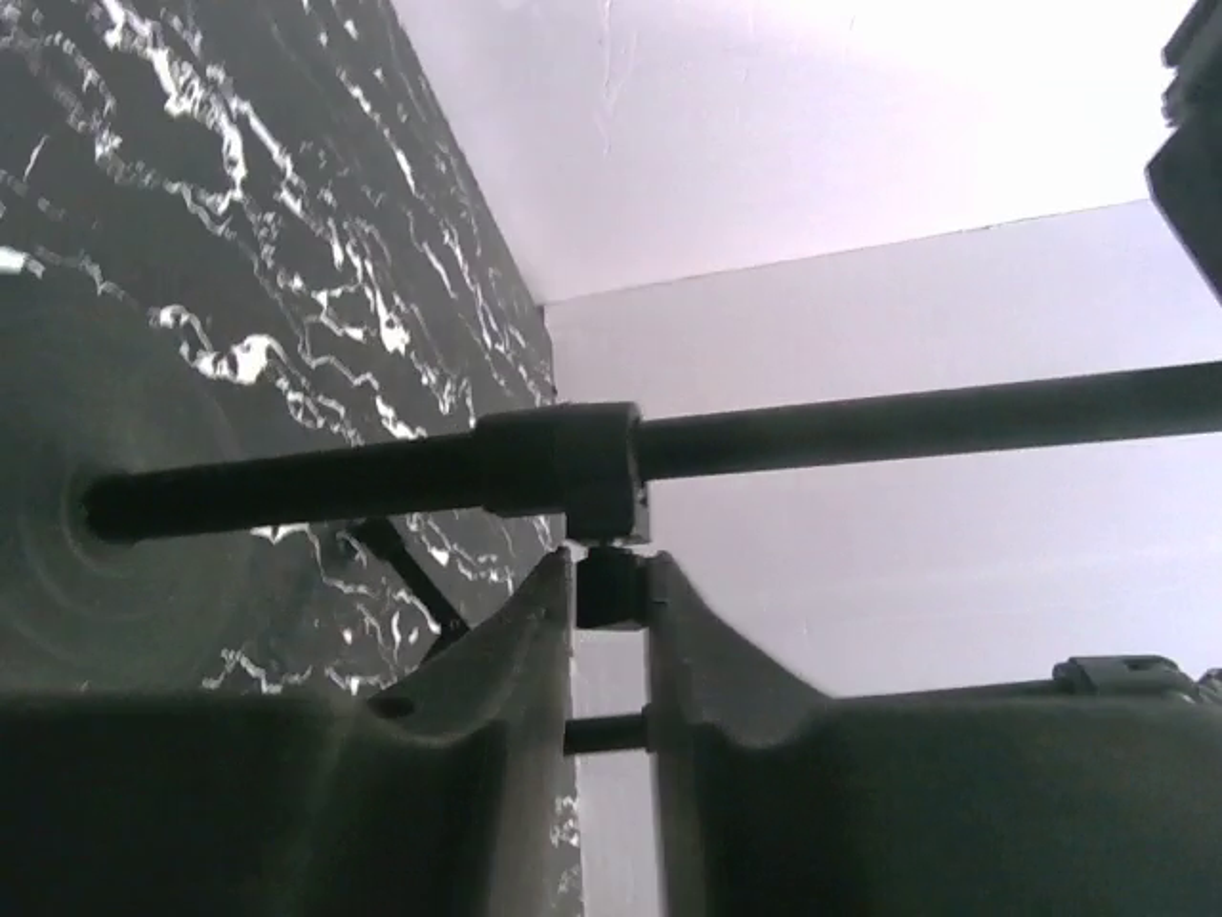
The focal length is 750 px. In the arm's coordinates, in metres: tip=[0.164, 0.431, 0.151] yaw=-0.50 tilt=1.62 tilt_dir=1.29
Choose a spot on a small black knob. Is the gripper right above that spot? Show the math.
Small black knob: pixel (611, 583)
Going straight down, the gripper lands at: (37, 650)
Offset right in the picture ≈ -0.003 m
Offset up in the picture ≈ -0.009 m (measured parallel to the ground, though from here the point appears above the landing spot)
Picture right, in the arm's axes = (cos(yaw), sin(yaw)) = (cos(-0.50), sin(-0.50)) = (0.878, -0.479)
Picture up, in the arm's axes = (-sin(yaw), cos(yaw)) = (0.479, 0.878)
Move = offset right × picture right + offset up × picture up = -0.003 × (0.878, -0.479) + (-0.009) × (0.479, 0.878) = (-0.007, -0.006) m
Goal = tip + move = (0.164, 0.431) + (-0.007, -0.006) = (0.157, 0.425) m
Distance to move = √((-0.007)² + (-0.006)²) = 0.009 m
Lined up (within 0.02 m)? 0.009 < 0.02, so yes
